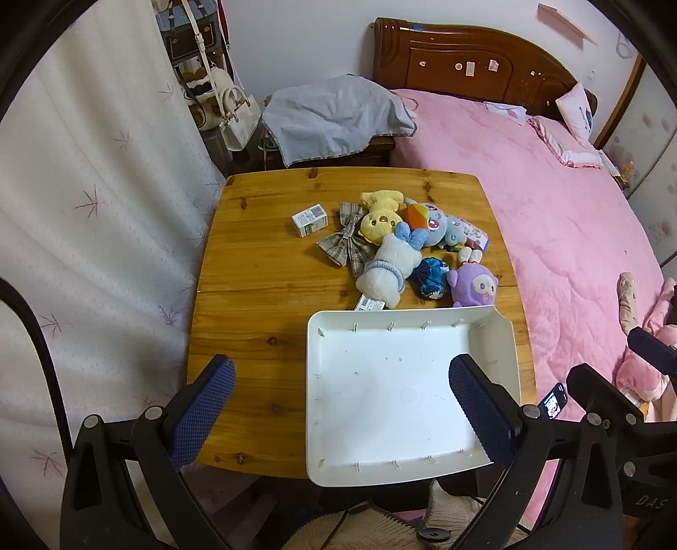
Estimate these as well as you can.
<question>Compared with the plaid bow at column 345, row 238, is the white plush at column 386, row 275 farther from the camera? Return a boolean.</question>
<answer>false</answer>
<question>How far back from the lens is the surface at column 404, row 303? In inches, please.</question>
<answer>I'd estimate 15.4 in.</answer>
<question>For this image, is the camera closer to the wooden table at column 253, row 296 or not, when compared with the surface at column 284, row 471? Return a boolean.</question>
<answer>false</answer>
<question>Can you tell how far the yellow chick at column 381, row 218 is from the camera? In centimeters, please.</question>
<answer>The depth is 40.8 cm.</answer>
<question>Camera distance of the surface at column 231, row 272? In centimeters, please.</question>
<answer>Its depth is about 41.6 cm.</answer>
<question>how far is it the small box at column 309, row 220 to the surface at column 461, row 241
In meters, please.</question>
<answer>Just about 0.256 m.</answer>
